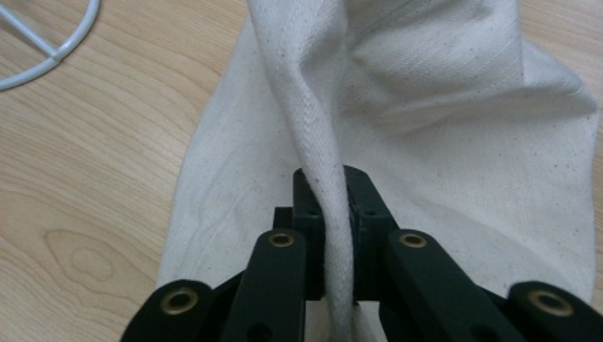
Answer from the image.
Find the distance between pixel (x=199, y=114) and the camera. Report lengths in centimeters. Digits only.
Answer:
18.9
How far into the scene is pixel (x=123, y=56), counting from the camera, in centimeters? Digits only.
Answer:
20.5
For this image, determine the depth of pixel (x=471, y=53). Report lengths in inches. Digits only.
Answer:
4.5
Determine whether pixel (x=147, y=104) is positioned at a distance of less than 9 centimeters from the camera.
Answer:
No
